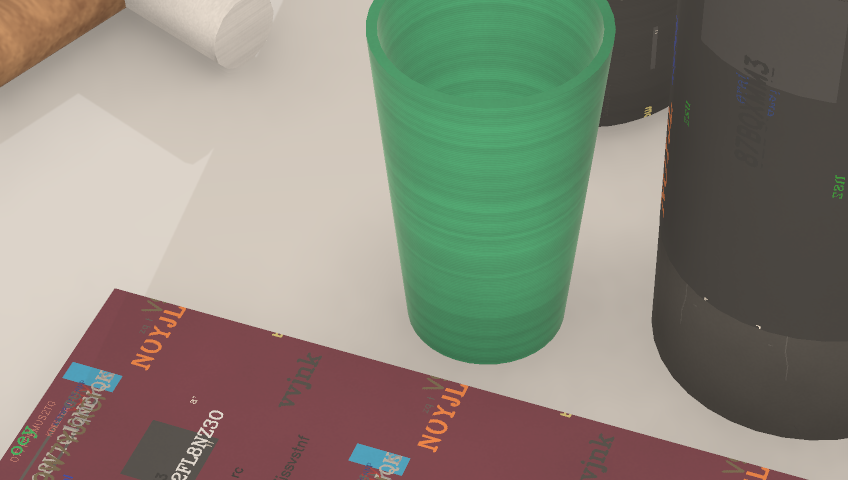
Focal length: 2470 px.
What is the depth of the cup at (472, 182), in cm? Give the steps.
True span ≈ 5.4 cm
Edge pixels: (388, 182), (587, 182)
Apparent span = 587 - 388 = 199 px
Depth = focal length · true span / apparent span = 2470 · 5.4 / 199 = 67.0 cm
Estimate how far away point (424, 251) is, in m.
0.682
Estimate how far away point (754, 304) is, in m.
0.659
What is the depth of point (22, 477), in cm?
66.3
